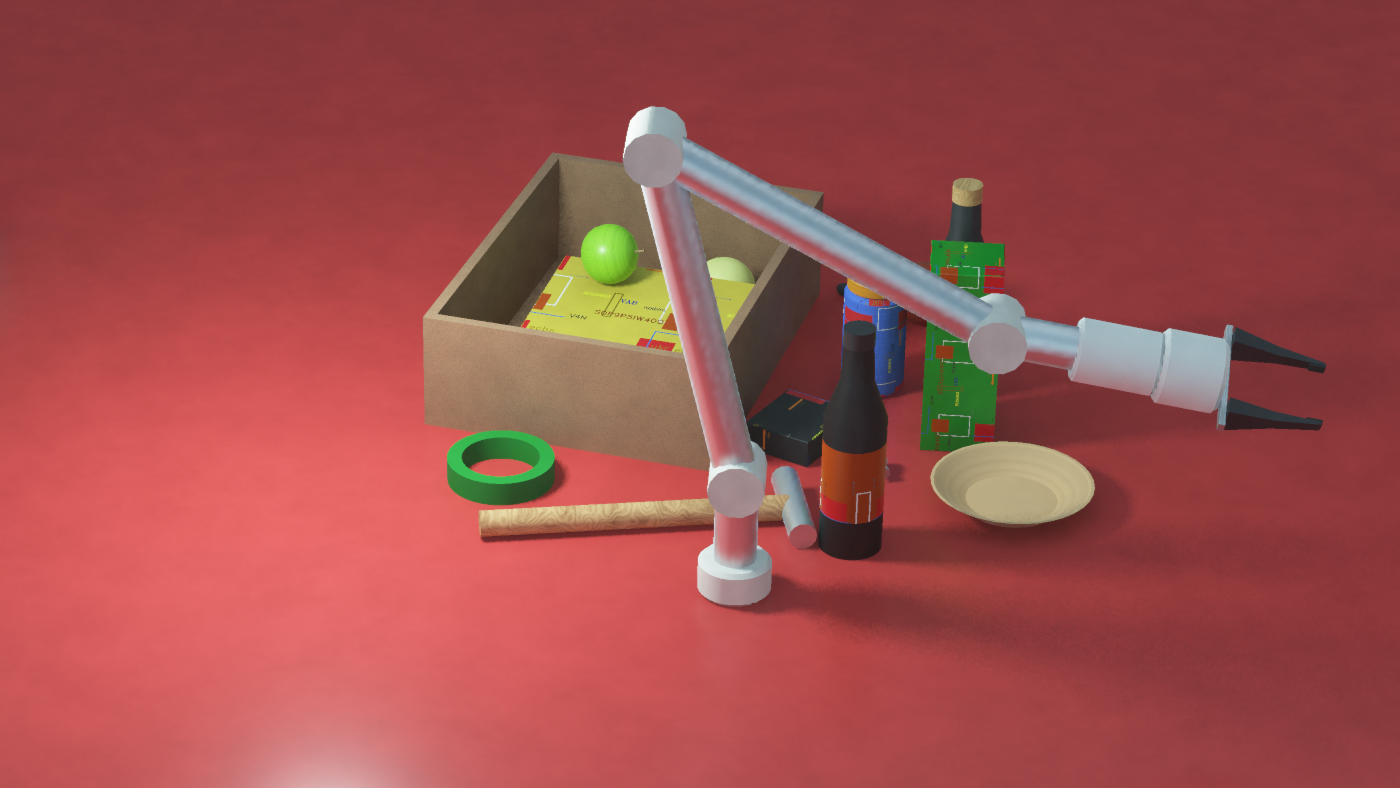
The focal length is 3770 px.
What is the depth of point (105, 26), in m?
4.595
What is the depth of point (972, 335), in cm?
331.5
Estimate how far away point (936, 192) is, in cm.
423.5
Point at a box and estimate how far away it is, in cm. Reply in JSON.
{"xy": [790, 428], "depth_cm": 369.6}
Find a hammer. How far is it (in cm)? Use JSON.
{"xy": [655, 514], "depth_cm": 356.3}
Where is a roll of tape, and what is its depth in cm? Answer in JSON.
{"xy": [500, 485], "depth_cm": 359.9}
